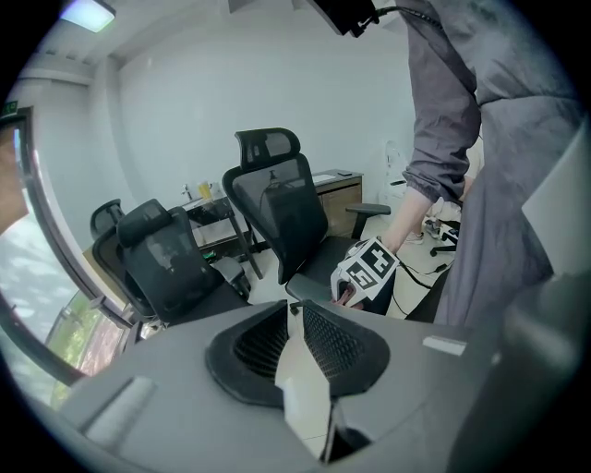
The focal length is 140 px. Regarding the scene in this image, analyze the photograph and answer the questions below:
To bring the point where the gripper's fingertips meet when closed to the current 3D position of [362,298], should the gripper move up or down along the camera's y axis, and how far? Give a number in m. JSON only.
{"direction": "down", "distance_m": 0.091}

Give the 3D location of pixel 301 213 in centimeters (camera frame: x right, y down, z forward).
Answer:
(2.6, -10.7, 72.5)

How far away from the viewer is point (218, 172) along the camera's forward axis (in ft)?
3.982

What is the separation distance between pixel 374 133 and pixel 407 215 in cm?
172.1

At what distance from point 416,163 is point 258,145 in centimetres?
54.9

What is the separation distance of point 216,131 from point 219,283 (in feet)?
4.331

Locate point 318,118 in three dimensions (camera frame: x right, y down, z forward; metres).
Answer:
(0.213, -1.144, 1.144)

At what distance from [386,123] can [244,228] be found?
6.915 feet

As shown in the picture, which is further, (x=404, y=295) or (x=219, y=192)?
(x=219, y=192)

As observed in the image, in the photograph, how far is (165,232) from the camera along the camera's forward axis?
0.665 meters

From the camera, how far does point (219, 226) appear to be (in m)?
1.471

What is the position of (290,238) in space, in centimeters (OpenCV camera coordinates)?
(-2.9, 2.2, 66.2)

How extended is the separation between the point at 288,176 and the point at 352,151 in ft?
3.749

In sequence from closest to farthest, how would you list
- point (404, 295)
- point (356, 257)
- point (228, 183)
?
1. point (356, 257)
2. point (228, 183)
3. point (404, 295)

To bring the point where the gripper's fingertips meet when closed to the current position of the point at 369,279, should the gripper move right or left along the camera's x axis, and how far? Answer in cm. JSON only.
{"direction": "right", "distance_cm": 11.0}

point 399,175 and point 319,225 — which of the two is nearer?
point 319,225

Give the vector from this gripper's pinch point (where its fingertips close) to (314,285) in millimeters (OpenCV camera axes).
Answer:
(50, 112, 326)

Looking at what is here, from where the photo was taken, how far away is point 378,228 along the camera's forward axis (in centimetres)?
157.6

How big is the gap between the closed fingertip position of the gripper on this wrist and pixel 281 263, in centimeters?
51.7

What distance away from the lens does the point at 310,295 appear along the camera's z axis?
407 millimetres

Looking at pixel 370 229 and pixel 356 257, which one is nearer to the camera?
pixel 356 257

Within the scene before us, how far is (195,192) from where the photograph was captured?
123.6cm

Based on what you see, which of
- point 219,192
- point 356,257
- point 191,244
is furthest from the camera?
point 219,192

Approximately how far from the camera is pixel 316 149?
128.8 centimetres

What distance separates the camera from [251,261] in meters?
1.210

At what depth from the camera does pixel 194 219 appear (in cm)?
88.4

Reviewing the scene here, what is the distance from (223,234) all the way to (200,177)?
0.654m
